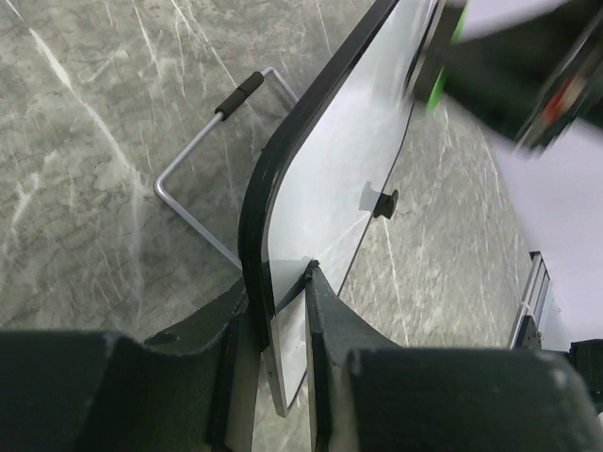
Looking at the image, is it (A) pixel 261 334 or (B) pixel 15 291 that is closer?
(A) pixel 261 334

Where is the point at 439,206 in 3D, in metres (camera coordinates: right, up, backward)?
(0.183, 0.029, -0.482)

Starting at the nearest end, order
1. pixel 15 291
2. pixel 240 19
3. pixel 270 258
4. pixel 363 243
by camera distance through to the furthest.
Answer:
pixel 270 258 → pixel 15 291 → pixel 240 19 → pixel 363 243

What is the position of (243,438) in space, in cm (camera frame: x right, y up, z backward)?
(-1.2, -4.5, -7.9)

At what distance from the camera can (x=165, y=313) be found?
0.22m

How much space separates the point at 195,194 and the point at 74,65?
0.319 feet

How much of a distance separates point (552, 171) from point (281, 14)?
0.61 m

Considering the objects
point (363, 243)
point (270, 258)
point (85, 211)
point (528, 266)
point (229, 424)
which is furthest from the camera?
point (528, 266)

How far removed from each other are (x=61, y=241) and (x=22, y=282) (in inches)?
1.00

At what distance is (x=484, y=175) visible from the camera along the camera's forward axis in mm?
622

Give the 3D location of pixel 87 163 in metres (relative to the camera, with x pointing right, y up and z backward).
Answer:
(-0.116, 0.036, -0.200)

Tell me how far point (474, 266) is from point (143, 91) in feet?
1.58

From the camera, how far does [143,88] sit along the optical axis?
22.9 cm

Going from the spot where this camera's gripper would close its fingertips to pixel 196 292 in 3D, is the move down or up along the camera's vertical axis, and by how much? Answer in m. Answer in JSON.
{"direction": "down", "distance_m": 0.023}

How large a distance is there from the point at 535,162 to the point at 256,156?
632mm

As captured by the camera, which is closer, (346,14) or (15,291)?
(15,291)

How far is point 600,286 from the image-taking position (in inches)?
29.08

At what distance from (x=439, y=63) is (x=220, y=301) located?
210 millimetres

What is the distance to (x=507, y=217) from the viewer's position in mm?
669

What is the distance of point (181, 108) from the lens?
24.5 cm

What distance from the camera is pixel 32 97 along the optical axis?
187mm

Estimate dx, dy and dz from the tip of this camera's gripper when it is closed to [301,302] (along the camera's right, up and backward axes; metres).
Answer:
(0.006, -0.013, -0.004)

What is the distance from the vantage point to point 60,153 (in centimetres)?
19.2

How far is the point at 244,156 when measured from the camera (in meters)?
0.28

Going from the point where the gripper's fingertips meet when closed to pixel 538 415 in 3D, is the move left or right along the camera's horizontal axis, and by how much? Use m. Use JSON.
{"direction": "right", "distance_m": 0.026}

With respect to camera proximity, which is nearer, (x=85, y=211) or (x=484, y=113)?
(x=85, y=211)

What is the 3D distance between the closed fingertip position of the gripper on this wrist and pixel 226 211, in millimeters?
120
